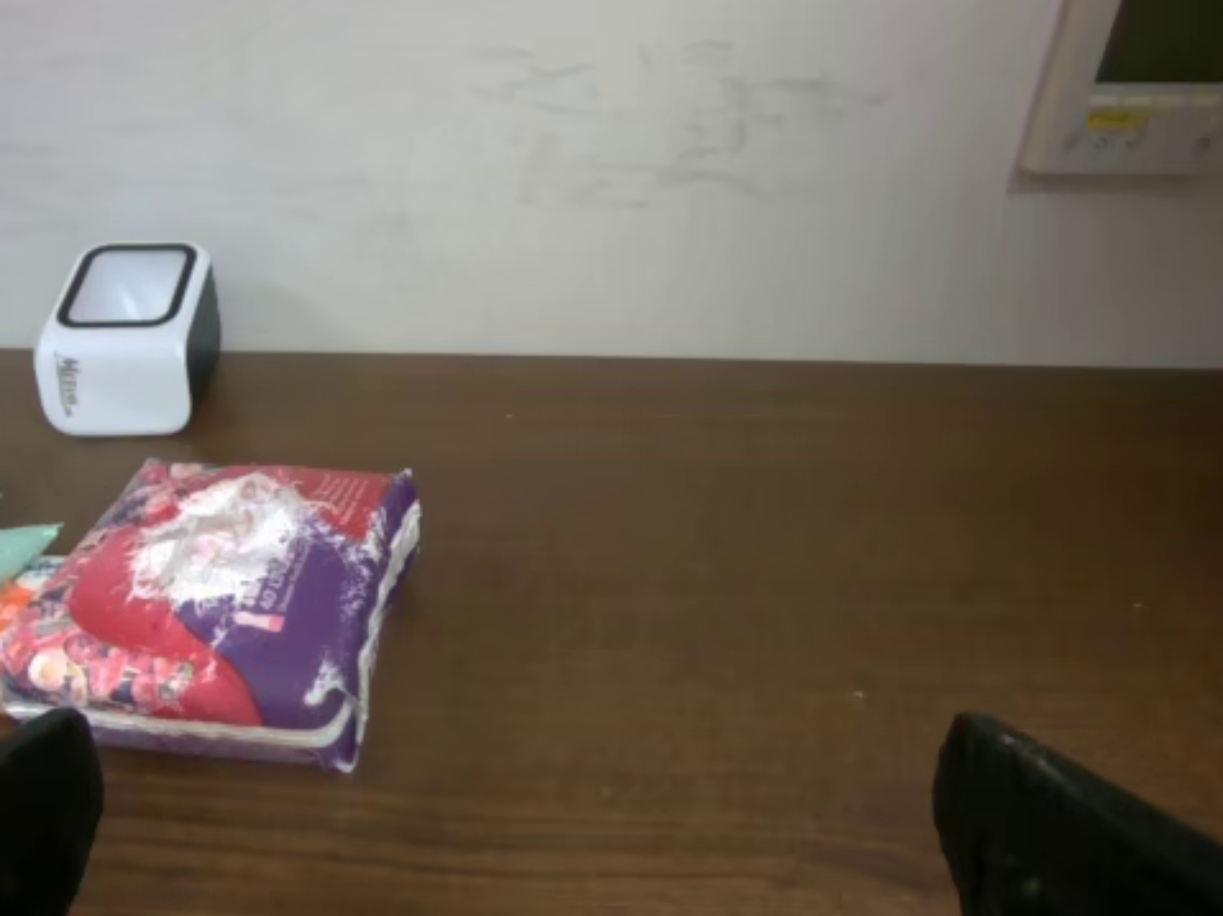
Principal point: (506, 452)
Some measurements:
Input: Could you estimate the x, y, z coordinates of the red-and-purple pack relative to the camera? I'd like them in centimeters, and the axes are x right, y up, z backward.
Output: (-10.3, -5.8, -27.6)
